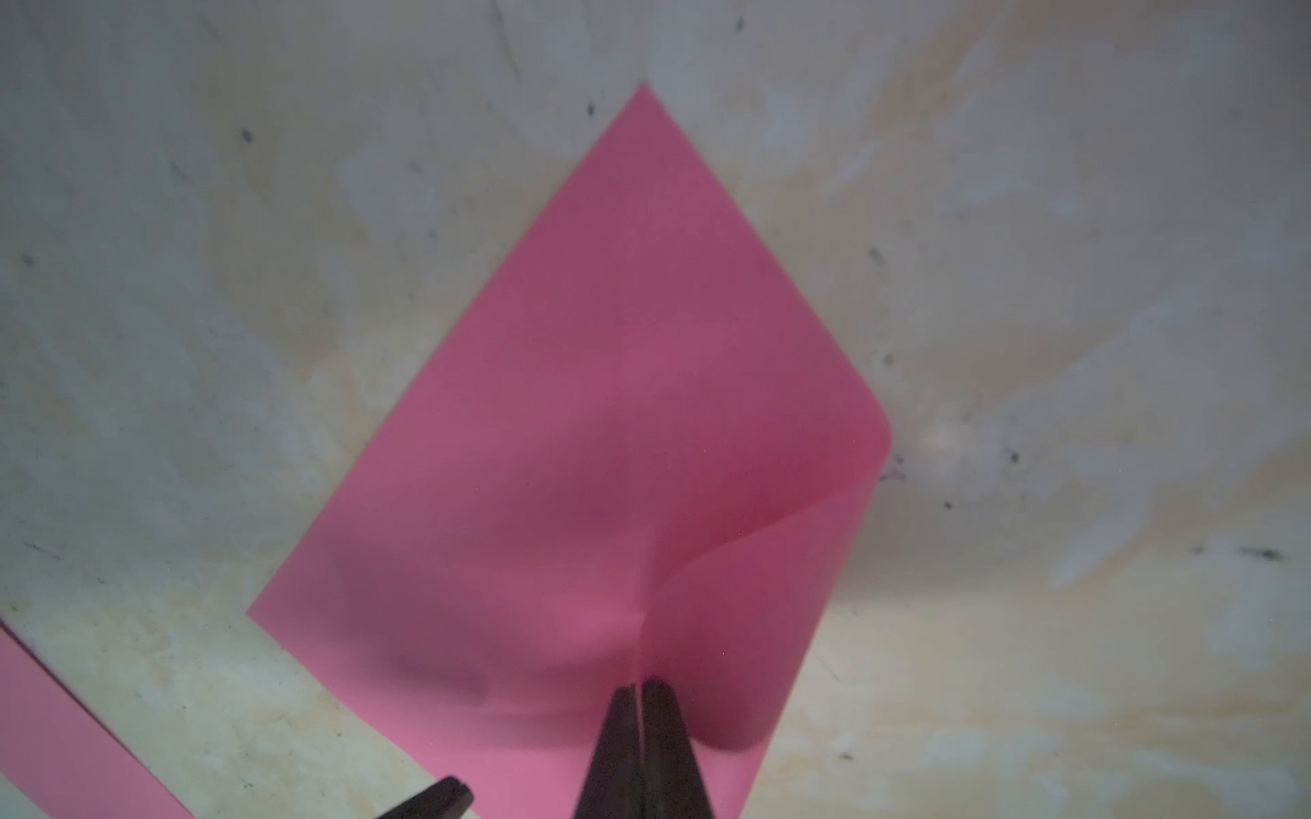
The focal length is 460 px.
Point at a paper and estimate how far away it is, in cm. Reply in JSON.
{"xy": [589, 519], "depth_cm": 9.6}
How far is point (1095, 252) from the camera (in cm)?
6.3
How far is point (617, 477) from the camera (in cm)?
9.1
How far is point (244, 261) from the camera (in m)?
0.10
